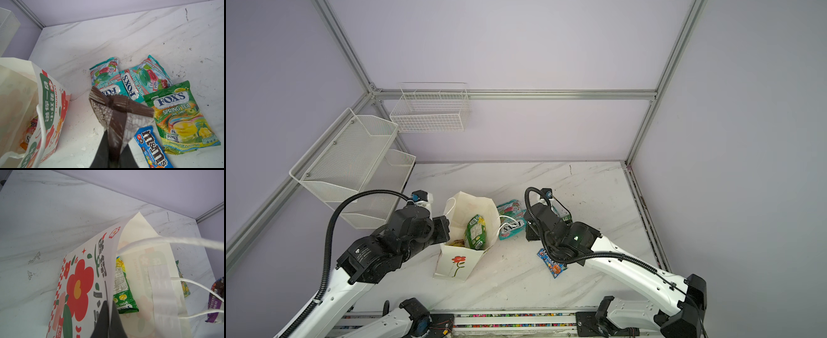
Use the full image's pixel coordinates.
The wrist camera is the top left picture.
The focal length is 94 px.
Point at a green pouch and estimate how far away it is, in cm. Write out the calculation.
Position in the image: (179, 119)
Opposite edges: (157, 129), (201, 112)
Apparent size = sqrt((201 - 157)**2 + (129 - 112)**2) = 47 px
Physical size ~ 12.1 cm
Distance = focal length * physical size / apparent size = 94 * 12.1 / 47 = 24.2 cm
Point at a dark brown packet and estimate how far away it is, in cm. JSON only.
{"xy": [118, 112], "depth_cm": 7.6}
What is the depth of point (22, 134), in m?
0.307
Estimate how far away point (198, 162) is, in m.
0.236
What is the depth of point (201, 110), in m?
0.271
